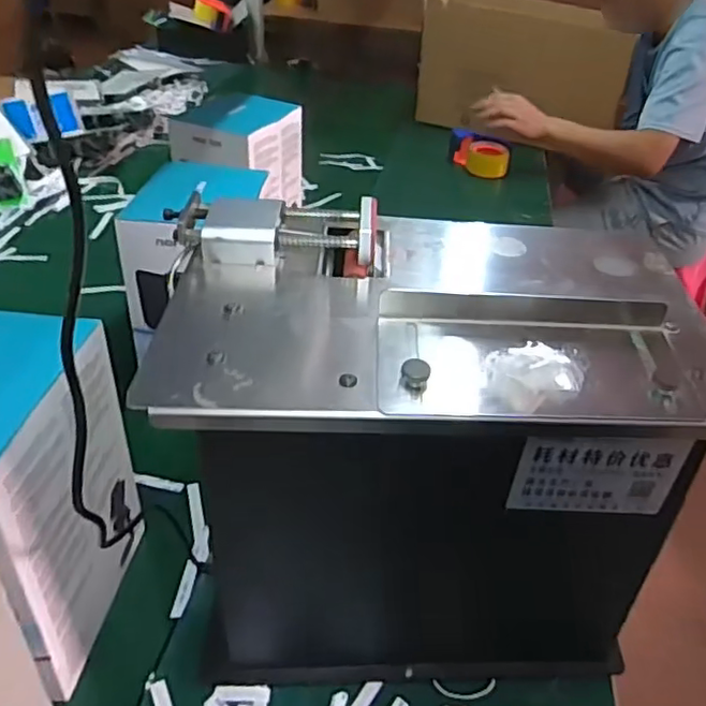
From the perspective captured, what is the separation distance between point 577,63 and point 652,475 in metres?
1.273

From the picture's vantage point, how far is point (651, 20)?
137.8 centimetres

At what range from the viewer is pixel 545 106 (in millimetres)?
1456

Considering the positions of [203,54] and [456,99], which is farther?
[203,54]

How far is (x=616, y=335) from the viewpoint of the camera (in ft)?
1.262

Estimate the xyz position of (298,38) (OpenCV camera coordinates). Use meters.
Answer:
(-0.177, -1.053, 2.138)

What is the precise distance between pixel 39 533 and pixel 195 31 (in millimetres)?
1821

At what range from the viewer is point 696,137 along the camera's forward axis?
1247mm

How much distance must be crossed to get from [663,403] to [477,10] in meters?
1.307

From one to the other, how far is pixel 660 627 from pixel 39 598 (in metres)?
1.458

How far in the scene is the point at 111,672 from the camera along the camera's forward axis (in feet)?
1.951

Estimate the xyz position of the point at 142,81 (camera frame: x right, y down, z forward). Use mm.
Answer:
(-492, -651, 1585)

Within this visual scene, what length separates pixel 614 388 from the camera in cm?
35.5

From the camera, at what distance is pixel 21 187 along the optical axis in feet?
3.796

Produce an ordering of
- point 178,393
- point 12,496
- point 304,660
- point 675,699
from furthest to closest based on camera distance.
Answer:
1. point 675,699
2. point 304,660
3. point 12,496
4. point 178,393

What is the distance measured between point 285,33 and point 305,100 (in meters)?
0.275

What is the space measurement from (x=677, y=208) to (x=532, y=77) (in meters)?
0.475

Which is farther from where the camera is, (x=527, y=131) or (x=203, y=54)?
(x=203, y=54)

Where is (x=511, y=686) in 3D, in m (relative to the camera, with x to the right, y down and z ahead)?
(0.125, 0.255, 0.523)

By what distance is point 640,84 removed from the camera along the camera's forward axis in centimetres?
146.2

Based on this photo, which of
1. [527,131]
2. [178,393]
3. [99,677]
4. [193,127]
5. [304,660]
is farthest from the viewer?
[527,131]

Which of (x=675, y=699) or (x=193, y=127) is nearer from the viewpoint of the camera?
(x=193, y=127)

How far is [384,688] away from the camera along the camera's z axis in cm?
52.4
